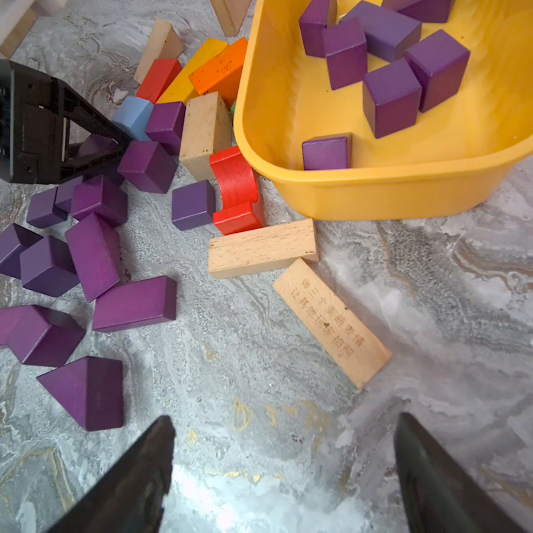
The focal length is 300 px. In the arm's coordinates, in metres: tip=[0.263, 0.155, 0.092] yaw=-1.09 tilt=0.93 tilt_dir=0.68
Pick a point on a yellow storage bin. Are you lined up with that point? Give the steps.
Yellow storage bin: pixel (383, 193)
Where the gripper would land if lowered straight down: (317, 424)
Offset right in the image ≈ 0.046 m
Offset up in the image ≈ 0.100 m
Image right, in the arm's axes = (cos(yaw), sin(yaw)) = (cos(-1.09), sin(-1.09)) = (0.462, -0.887)
Image up, in the arm's axes = (-sin(yaw), cos(yaw)) = (0.887, 0.462)
Move = offset right × image right + offset up × image up = 0.046 × (0.462, -0.887) + 0.100 × (0.887, 0.462) = (0.110, 0.005) m
Goal = tip + move = (0.263, 0.155) + (0.110, 0.005) = (0.373, 0.160) m
Length of the move = √(0.110² + 0.005²) = 0.110 m
Lined up (within 0.02 m)? 0.110 ≥ 0.02, so no
